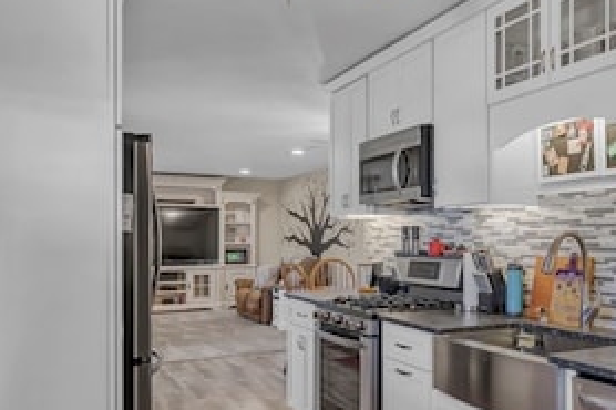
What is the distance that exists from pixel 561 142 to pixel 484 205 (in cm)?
50

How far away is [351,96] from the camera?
433cm

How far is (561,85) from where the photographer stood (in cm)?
239

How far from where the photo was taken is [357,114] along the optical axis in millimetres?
4211

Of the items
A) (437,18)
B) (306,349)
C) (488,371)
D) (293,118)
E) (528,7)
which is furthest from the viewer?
(293,118)

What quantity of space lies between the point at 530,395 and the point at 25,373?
5.69ft

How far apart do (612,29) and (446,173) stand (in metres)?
1.18

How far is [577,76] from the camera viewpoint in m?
2.30

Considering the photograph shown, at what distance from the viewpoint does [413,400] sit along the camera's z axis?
2.73 m

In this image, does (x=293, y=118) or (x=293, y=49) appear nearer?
(x=293, y=49)

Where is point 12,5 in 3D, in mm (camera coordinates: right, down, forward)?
(-944, -652, 2462)

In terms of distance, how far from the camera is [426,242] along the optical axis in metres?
3.96

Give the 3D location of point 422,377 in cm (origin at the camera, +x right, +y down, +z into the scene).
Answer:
(51, 77, 266)

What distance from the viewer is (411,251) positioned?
13.4 ft

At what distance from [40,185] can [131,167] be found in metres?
0.72

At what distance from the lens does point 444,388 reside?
8.09ft

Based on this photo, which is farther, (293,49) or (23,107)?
(293,49)

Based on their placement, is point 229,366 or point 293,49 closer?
point 293,49

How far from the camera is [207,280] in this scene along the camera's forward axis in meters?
11.6

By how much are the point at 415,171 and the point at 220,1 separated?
4.18 feet

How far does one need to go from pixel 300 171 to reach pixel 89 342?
8.15 meters

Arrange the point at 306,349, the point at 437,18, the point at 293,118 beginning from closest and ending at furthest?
the point at 437,18, the point at 306,349, the point at 293,118

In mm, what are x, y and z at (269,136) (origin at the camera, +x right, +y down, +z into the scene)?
(-337, -717, 7101)
